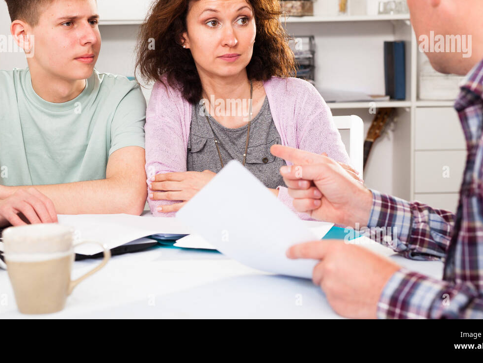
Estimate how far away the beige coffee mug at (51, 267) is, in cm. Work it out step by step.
Edge pixels: (4, 257), (110, 257)
Physical size ≈ 12.0 cm
Size in pixels = 110 - 4 = 106 px
Focal length ≈ 580 px
Depth = focal length × physical size / size in pixels = 580 × 12.0 / 106 = 65.7 cm
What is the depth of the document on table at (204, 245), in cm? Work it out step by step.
Edge pixels: (174, 243), (331, 227)
Physical size ≈ 26.2 cm
Size in pixels = √((331 - 174)² + (243 - 227)²) = 158 px
Depth = focal length × physical size / size in pixels = 580 × 26.2 / 158 = 96.2 cm
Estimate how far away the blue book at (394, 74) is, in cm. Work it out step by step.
Edge pixels: (394, 41), (395, 99)
Physical size ≈ 32.4 cm
Size in pixels = √((395 - 394)² + (99 - 41)²) = 58 px
Depth = focal length × physical size / size in pixels = 580 × 32.4 / 58 = 324.0 cm
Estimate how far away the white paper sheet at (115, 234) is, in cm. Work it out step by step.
Edge pixels: (74, 233), (188, 233)
Physical size ≈ 20.9 cm
Size in pixels = 188 - 74 = 114 px
Depth = focal length × physical size / size in pixels = 580 × 20.9 / 114 = 106.3 cm
